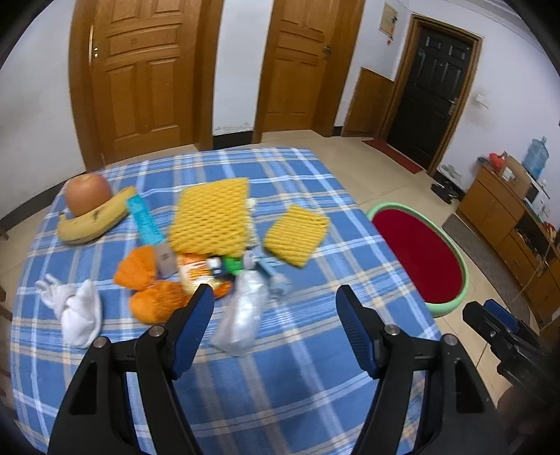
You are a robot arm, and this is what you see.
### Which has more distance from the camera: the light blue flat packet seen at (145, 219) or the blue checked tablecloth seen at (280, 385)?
The light blue flat packet.

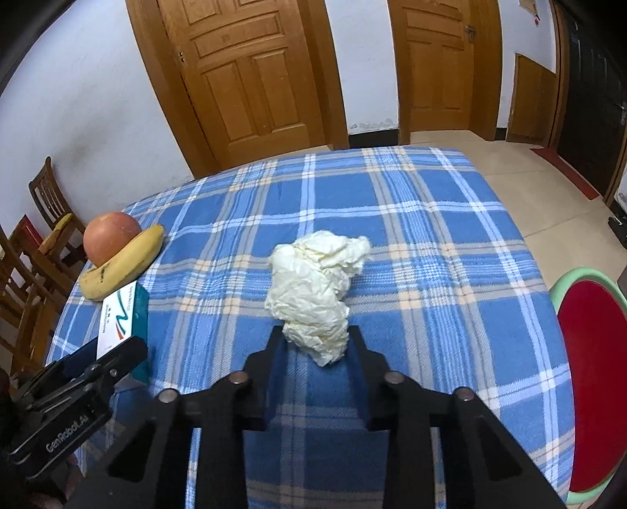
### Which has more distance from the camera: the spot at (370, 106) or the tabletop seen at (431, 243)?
The spot at (370, 106).

